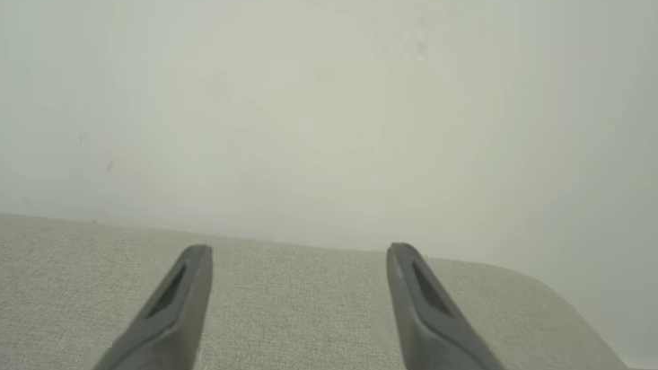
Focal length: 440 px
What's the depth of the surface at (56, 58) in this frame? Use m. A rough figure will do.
It's roughly 0.51 m from the lens.

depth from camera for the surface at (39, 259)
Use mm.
I'd say 348 mm.

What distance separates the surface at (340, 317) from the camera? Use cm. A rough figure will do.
That's 34 cm.

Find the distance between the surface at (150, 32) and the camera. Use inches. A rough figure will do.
The surface at (150, 32) sits about 20 in away.

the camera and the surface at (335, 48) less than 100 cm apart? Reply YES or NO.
YES

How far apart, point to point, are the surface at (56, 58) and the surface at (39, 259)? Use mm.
279 mm

